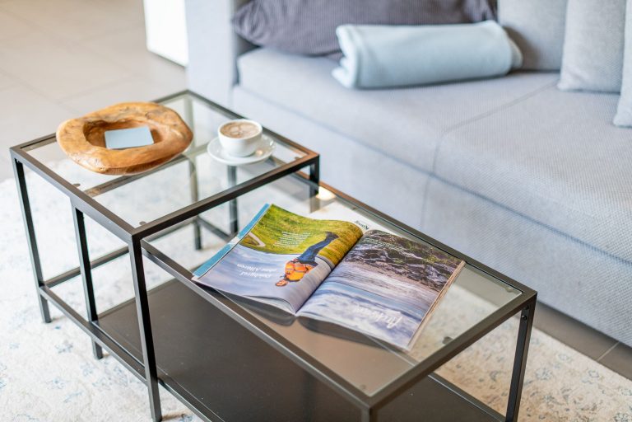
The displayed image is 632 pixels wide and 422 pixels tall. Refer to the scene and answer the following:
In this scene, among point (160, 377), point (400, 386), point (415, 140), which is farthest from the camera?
point (415, 140)

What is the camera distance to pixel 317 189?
5.35ft

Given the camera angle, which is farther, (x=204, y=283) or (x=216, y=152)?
(x=216, y=152)

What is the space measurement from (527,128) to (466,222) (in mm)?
293

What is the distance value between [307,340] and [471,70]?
126cm

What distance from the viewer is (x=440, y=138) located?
6.47ft

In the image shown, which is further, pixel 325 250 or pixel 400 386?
pixel 325 250

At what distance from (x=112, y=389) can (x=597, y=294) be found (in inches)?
45.0

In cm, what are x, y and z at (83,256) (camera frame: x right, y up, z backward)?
(-50, -10, -161)

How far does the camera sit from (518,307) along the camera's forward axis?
128 cm

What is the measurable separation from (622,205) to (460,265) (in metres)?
0.54

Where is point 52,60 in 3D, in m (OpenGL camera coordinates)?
(-1.16, 0.66, -3.31)

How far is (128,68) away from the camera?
326 cm

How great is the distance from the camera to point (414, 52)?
2.14 m

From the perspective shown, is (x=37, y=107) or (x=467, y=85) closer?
(x=467, y=85)

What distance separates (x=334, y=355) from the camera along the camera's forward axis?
3.88 ft

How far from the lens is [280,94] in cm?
234

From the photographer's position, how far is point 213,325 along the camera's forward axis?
1.73 m

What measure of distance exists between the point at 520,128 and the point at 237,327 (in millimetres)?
909

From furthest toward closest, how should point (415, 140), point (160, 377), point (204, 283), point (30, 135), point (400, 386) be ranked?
point (30, 135), point (415, 140), point (160, 377), point (204, 283), point (400, 386)

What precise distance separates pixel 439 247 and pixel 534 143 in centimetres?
64

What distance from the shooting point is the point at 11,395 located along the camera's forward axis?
5.41 feet

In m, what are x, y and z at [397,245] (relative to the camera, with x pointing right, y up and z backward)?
(0.15, -0.06, -1.42)
